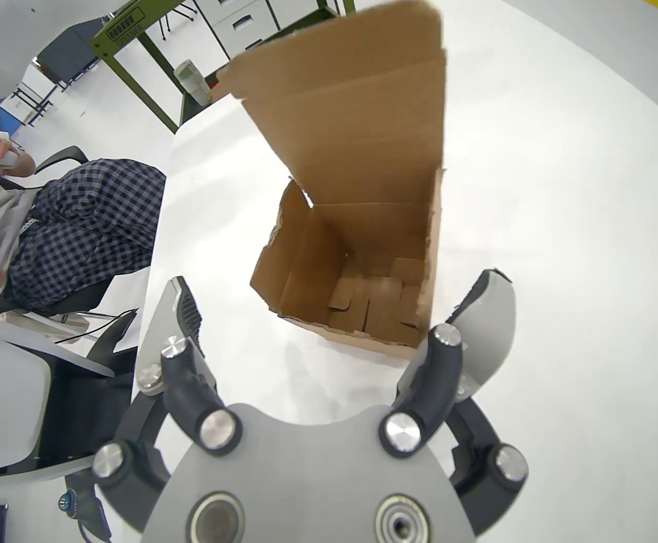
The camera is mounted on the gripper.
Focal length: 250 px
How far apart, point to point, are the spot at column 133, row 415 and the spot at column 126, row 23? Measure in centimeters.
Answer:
~85.7 centimeters
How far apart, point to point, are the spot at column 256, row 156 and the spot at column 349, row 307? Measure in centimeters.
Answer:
~27.1 centimeters
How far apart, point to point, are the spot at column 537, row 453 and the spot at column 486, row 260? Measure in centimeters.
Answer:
~12.9 centimeters
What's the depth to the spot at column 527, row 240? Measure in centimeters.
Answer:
~18.0 centimeters
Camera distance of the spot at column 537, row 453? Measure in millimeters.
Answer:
~129 millimeters
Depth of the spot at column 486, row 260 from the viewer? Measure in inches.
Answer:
~7.3 inches
